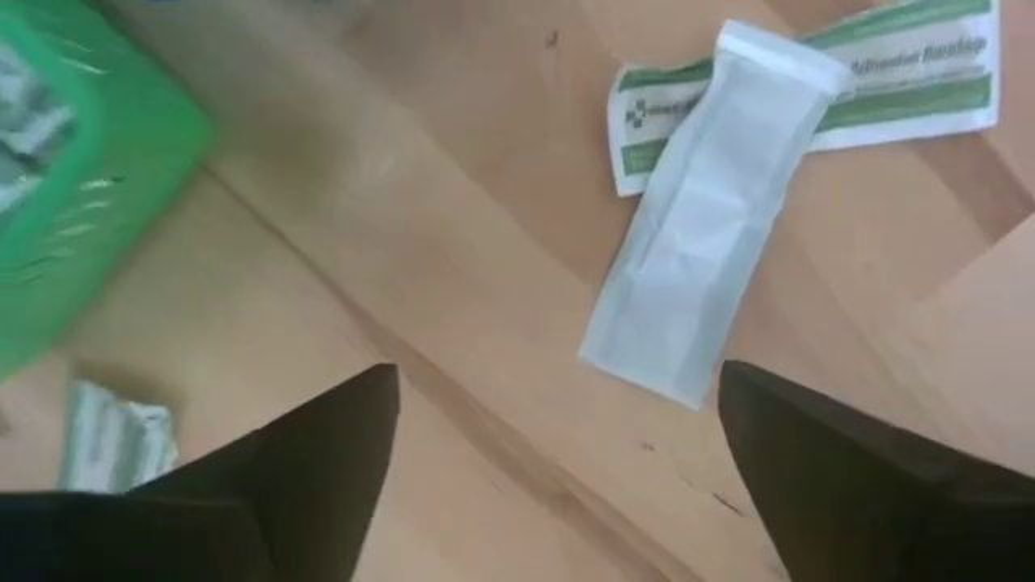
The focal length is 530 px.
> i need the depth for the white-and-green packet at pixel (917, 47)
I'd estimate 4.7 in.
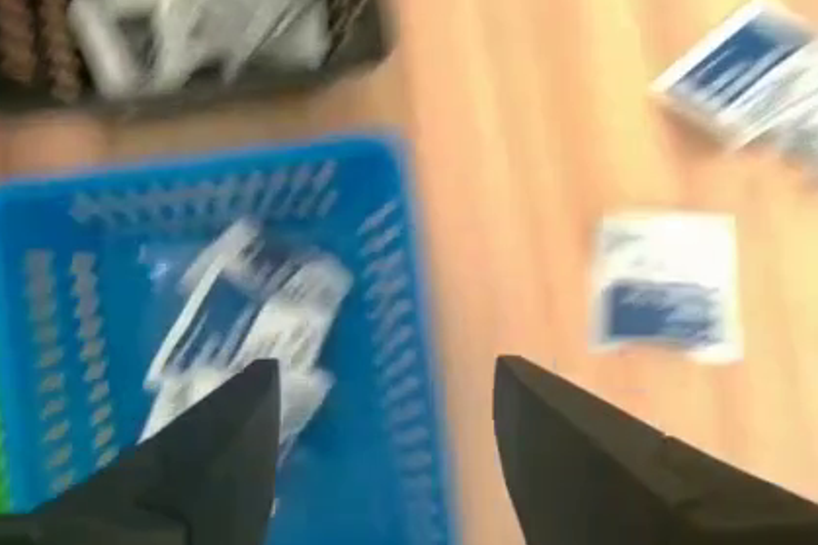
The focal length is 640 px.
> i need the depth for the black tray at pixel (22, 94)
I'd estimate 7.1 in.
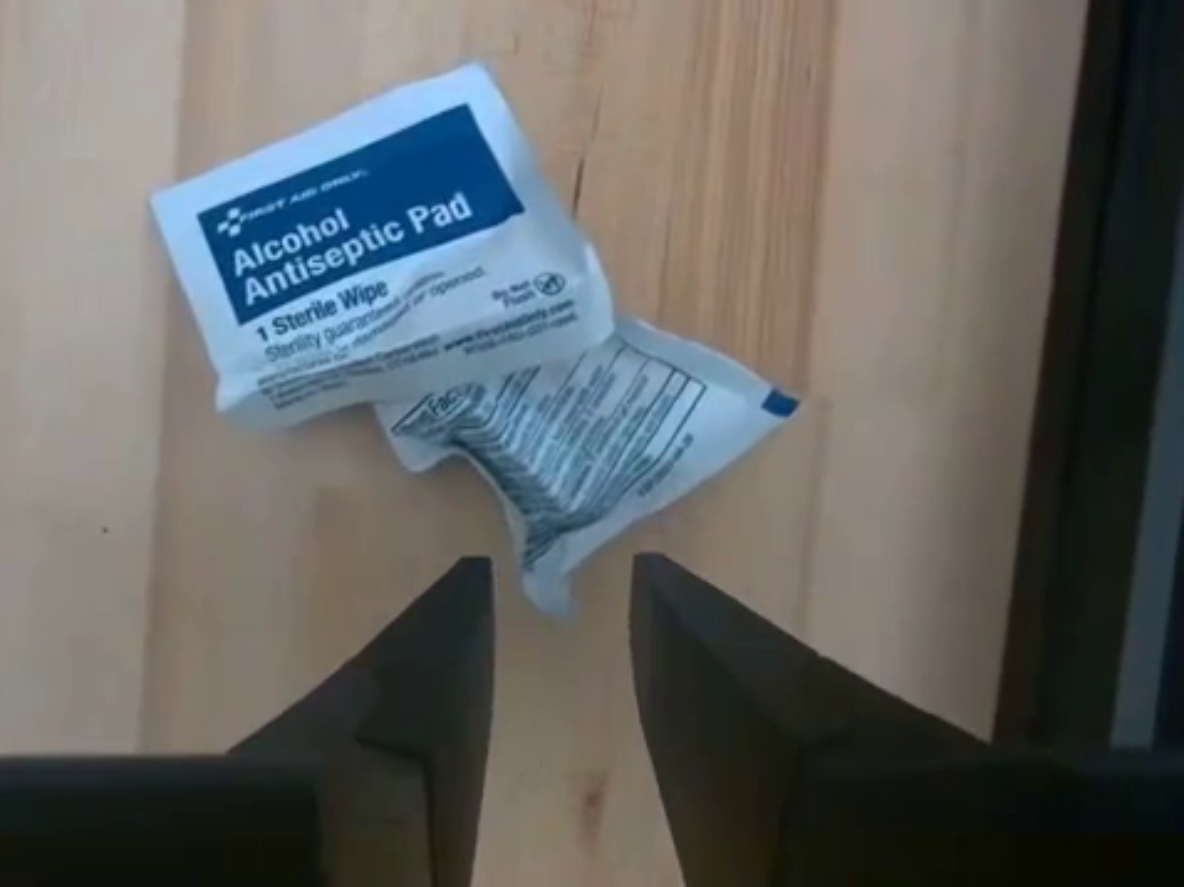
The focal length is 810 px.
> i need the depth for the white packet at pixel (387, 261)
I'd estimate 4.1 in.
